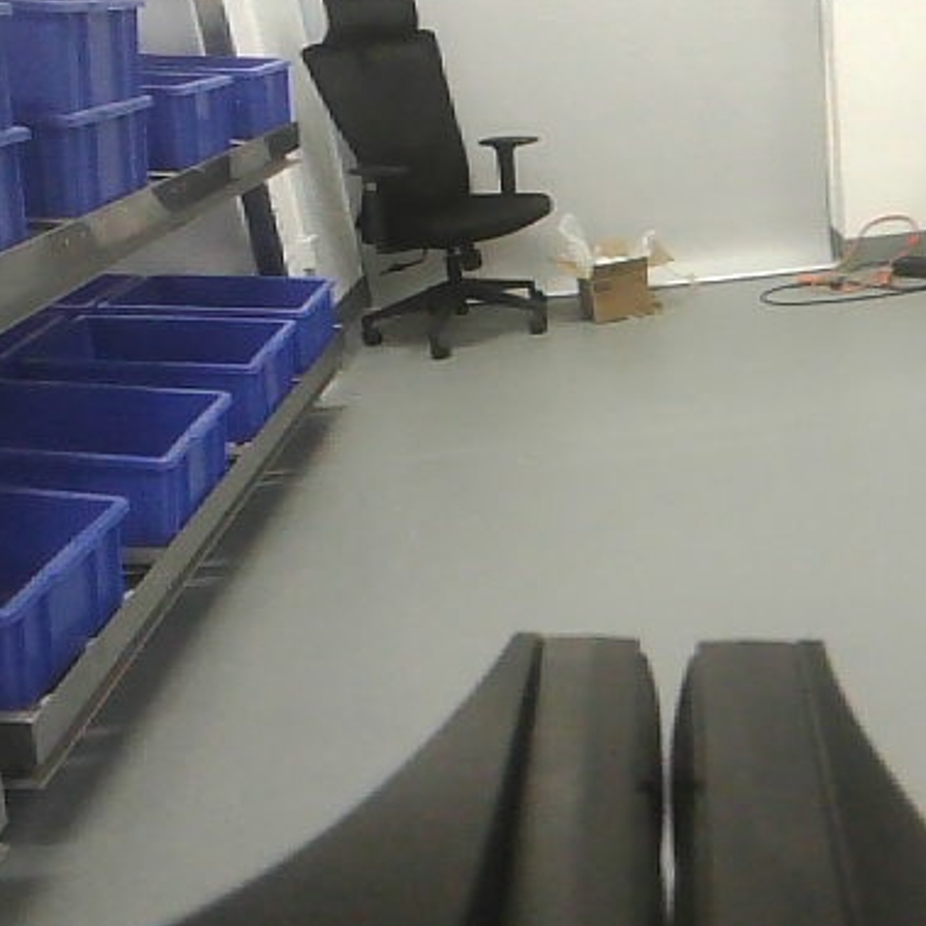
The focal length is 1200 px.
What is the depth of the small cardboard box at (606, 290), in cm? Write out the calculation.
Physical span ~ 22.4 cm
Opposite edges: (579, 296), (649, 283)
Span in pixels = sqrt((649 - 579)**2 + (296 - 283)**2) = 71 px
Depth = focal length * physical span / span in pixels = 1200 * 22.4 / 71 = 378.6 cm
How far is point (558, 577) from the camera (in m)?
2.217
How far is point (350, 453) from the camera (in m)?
2.961
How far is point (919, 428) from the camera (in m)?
2.670
